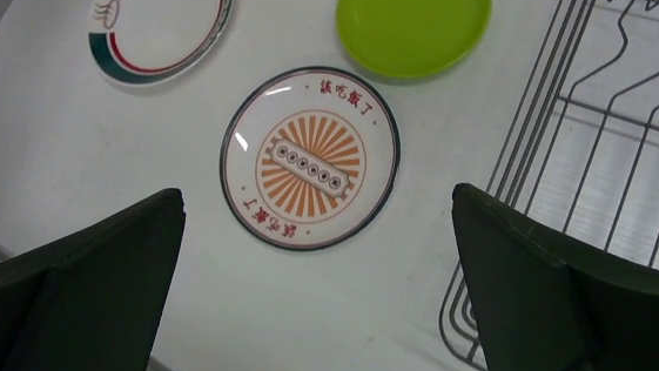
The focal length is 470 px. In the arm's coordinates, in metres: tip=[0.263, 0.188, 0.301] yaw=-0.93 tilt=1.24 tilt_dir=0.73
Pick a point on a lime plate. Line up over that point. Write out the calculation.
Lime plate: at (414, 8)
Spot straight below the gripper: (418, 265)
Error right in the picture ≈ 0.018 m
Error up in the picture ≈ 0.246 m
Picture right, in the arm's axes = (cos(yaw), sin(yaw)) = (cos(-0.93), sin(-0.93)) = (0.598, -0.802)
Picture up, in the arm's axes = (-sin(yaw), cos(yaw)) = (0.802, 0.598)
Move = error right · picture right + error up · picture up = 0.018 · (0.598, -0.802) + 0.246 · (0.802, 0.598) = (0.208, 0.133) m
New position = tip + move = (0.263, 0.188) + (0.208, 0.133) = (0.471, 0.321) m
Length of the move = √(0.208² + 0.133²) = 0.247 m
Lined up before the move (within 0.02 m)? 0.247 ≥ 0.02, so no
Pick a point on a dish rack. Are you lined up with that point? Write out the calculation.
Dish rack: at (604, 155)
Spot straight below the gripper: (418, 265)
Error right in the picture ≈ 0.160 m
Error up in the picture ≈ 0.081 m
Picture right, in the arm's axes = (cos(yaw), sin(yaw)) = (cos(-0.93), sin(-0.93)) = (0.598, -0.802)
Picture up, in the arm's axes = (-sin(yaw), cos(yaw)) = (0.802, 0.598)
Move = error right · picture right + error up · picture up = 0.160 · (0.598, -0.802) + 0.081 · (0.802, 0.598) = (0.161, -0.080) m
New position = tip + move = (0.263, 0.188) + (0.161, -0.080) = (0.424, 0.108) m
Length of the move = √(0.161² + (-0.080)²) = 0.180 m
Lined up (within 0.02 m)? 0.180 ≥ 0.02, so no
